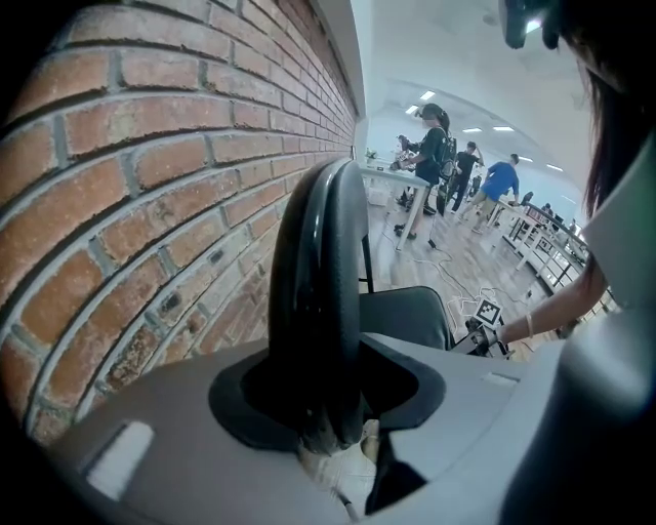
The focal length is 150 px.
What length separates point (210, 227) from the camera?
0.701 feet

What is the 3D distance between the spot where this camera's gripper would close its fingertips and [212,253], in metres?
0.25

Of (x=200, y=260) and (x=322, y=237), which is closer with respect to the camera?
(x=322, y=237)

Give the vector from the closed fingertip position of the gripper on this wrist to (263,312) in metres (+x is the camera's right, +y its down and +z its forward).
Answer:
(-0.214, 0.111, 0.340)

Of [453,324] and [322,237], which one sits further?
[453,324]

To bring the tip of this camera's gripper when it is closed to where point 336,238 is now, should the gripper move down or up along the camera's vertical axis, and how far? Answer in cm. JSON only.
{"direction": "up", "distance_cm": 6.5}

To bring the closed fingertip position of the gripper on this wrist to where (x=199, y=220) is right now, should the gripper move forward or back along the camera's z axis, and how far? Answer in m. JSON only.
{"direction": "forward", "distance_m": 0.079}

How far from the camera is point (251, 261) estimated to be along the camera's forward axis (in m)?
0.35

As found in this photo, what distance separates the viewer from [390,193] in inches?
119.00

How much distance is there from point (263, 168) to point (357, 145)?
240.2 cm

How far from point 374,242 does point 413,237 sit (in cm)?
59.6

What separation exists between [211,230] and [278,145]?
0.923ft

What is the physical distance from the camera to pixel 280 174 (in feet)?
1.28

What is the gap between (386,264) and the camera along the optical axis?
1.47m

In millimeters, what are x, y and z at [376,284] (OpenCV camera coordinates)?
(392, 207, 1253)

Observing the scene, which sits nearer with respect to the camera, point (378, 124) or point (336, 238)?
point (336, 238)

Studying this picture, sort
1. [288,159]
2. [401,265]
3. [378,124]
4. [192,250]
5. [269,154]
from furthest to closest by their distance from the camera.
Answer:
1. [378,124]
2. [401,265]
3. [288,159]
4. [269,154]
5. [192,250]

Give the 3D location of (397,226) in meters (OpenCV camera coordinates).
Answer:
(0.919, -0.460, 1.989)

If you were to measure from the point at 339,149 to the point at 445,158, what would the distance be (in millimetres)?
1074

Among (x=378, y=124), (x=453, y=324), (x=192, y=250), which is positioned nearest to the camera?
(x=192, y=250)

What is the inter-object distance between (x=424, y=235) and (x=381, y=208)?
3.094ft

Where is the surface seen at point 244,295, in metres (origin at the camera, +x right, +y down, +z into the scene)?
(-0.204, 0.087, 0.340)

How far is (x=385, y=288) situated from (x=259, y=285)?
3.497ft

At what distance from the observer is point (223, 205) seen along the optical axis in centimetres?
23.2

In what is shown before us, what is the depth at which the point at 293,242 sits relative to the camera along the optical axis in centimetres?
8.0

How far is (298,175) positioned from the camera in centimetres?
50.7

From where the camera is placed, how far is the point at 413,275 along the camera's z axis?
1.38m
